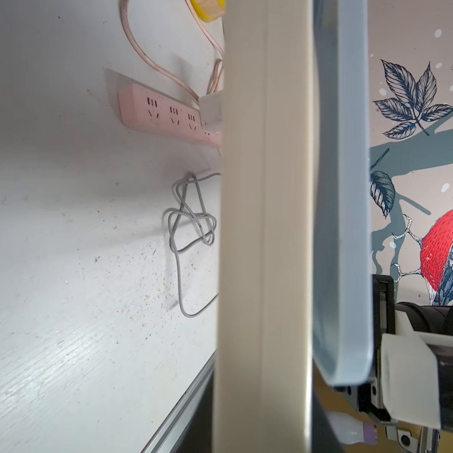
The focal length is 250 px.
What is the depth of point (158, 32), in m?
0.392
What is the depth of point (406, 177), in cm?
72.2
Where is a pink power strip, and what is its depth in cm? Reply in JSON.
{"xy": [155, 114], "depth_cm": 33.2}
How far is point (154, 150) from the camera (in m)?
0.363
